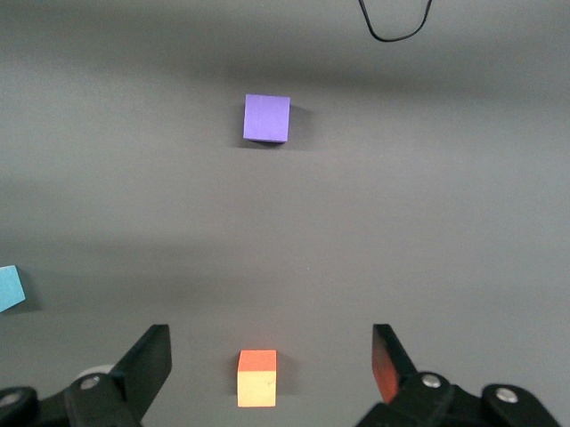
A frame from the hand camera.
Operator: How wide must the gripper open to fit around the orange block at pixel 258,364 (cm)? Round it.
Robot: 6
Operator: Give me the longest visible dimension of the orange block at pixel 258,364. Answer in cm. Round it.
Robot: 9
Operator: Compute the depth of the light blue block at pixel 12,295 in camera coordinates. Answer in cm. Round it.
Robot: 54
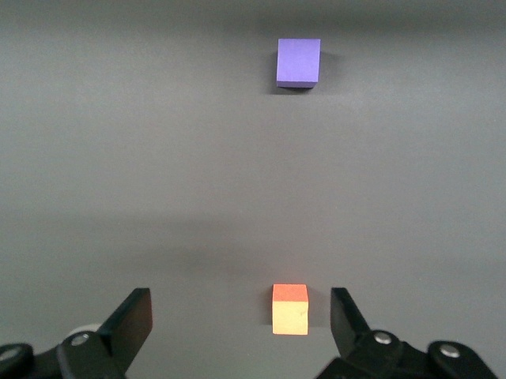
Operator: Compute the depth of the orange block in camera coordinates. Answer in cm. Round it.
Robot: 52
